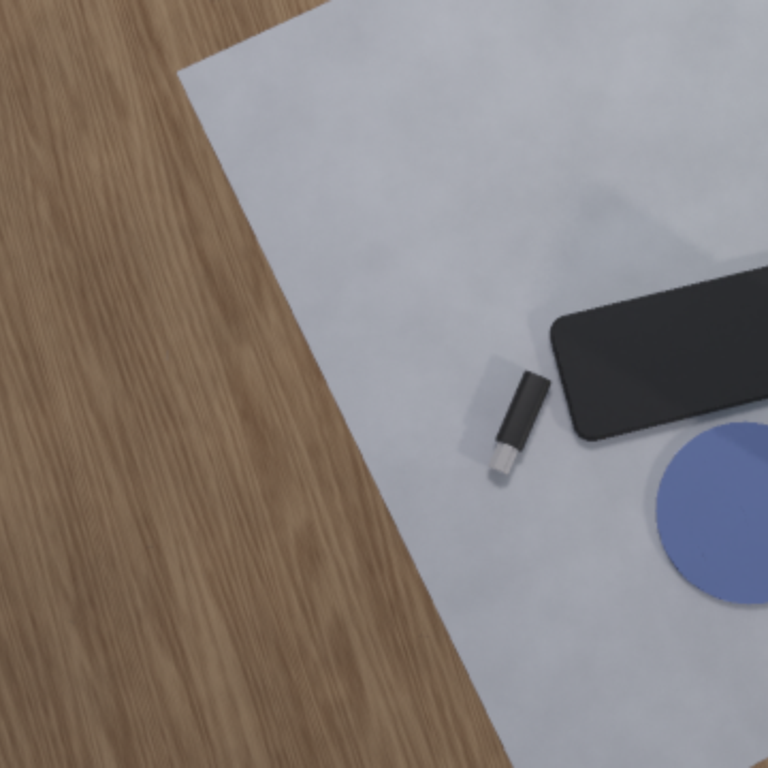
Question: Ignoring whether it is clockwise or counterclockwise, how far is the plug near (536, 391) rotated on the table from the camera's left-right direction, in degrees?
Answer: Approx. 66 deg.

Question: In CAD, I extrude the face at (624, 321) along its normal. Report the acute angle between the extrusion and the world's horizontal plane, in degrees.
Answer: Approx. 90 deg.

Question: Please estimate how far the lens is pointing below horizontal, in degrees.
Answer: Approx. 80 deg.

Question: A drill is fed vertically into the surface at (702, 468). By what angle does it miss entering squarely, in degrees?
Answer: Approx. 0 deg.

